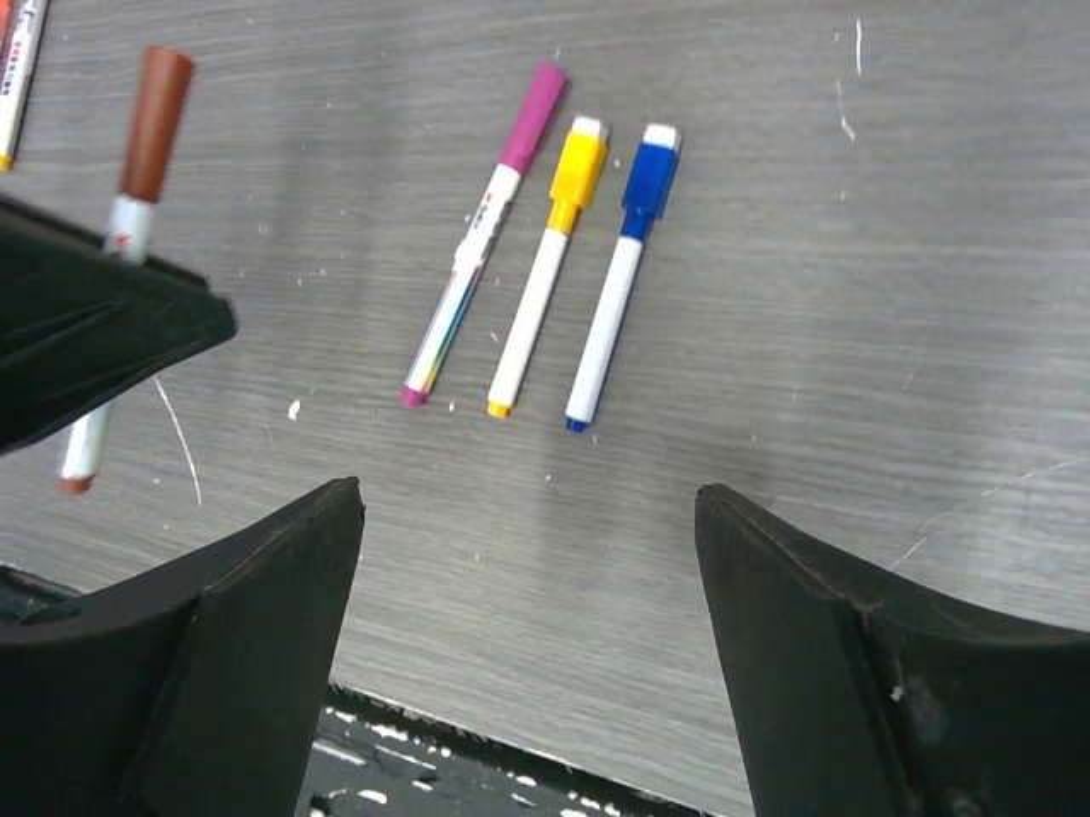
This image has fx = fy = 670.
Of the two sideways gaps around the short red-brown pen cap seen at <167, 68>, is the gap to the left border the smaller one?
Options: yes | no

yes

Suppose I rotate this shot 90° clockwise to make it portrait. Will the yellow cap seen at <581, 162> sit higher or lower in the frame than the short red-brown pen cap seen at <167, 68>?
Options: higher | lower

lower

